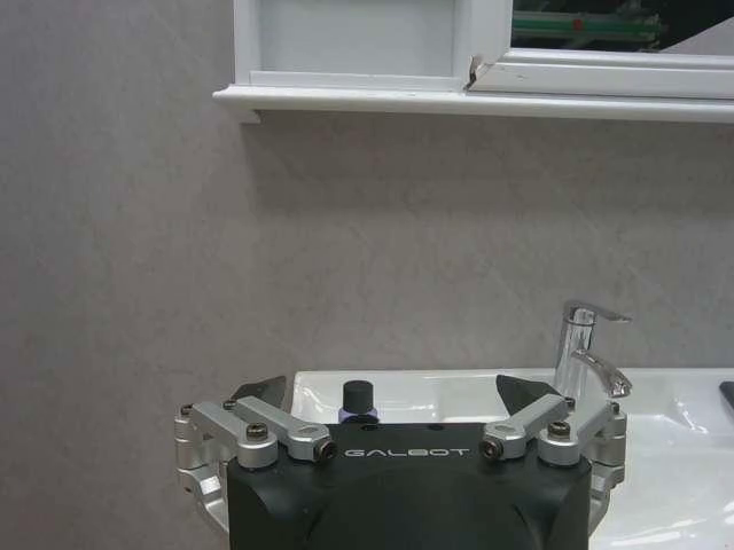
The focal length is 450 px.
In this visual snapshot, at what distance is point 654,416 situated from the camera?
69.7 cm

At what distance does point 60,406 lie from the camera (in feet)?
2.235

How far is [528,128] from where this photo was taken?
2.146 ft

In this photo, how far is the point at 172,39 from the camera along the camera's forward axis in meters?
0.613

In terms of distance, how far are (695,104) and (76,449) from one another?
0.989 metres

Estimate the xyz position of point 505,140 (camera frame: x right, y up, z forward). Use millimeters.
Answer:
(199, 207, 655)

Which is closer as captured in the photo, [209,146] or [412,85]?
[412,85]

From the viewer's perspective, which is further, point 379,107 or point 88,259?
point 88,259

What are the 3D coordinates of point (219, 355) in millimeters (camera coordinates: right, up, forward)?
(-226, -112, 684)

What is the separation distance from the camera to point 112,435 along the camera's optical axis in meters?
0.696

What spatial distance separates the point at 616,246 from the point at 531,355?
213mm

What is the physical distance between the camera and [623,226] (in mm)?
686

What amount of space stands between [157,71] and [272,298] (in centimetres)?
35.4

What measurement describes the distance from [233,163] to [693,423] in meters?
0.784

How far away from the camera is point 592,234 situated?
0.685 meters

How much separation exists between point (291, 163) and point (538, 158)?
0.361 meters

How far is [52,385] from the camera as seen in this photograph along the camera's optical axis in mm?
674

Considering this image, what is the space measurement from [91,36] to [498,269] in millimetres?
660

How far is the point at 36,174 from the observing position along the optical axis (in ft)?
2.055

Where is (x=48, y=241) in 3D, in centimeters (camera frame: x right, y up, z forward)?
(-46.0, 5.9, 64.2)

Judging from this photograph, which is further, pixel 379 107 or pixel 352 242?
pixel 352 242
